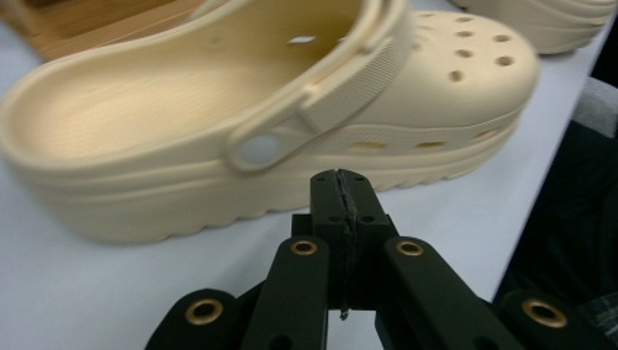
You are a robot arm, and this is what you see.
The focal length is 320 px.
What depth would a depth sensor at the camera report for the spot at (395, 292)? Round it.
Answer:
7 cm
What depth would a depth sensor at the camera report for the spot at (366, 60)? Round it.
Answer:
11 cm
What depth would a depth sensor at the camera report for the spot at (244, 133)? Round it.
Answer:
11 cm
